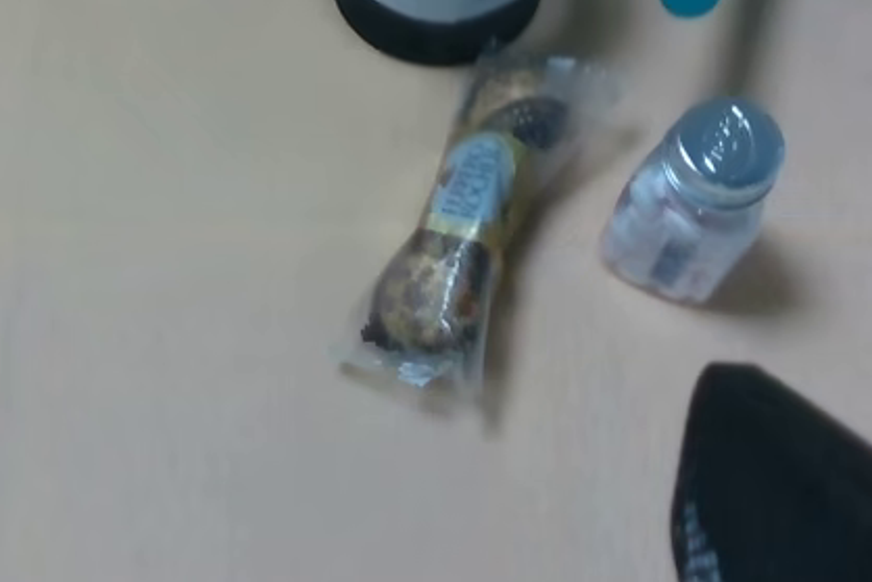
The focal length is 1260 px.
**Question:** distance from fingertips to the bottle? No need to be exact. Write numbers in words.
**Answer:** two hundred ninety-one millimetres

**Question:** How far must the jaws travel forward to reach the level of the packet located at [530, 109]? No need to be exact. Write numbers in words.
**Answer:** two hundred ninety-eight millimetres

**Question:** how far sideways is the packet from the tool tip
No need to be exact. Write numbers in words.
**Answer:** right ninety-one millimetres

